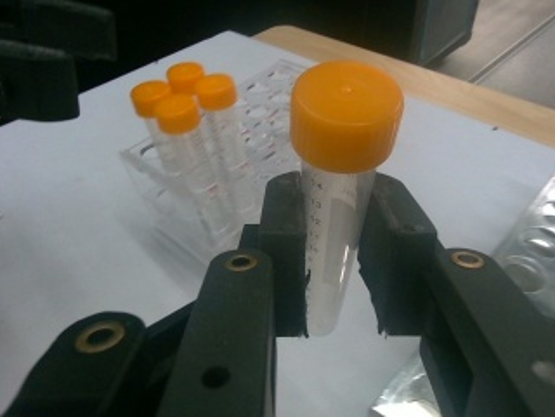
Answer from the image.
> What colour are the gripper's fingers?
The gripper's fingers are black.
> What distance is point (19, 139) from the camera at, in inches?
16.0
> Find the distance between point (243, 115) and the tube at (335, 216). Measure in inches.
8.3
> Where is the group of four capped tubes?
In the clear rack
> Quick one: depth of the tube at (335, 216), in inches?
3.0
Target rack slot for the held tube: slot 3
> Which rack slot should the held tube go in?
The held tube should go in slot 3.
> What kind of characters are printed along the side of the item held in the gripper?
Numbers
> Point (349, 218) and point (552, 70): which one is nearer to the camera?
point (349, 218)
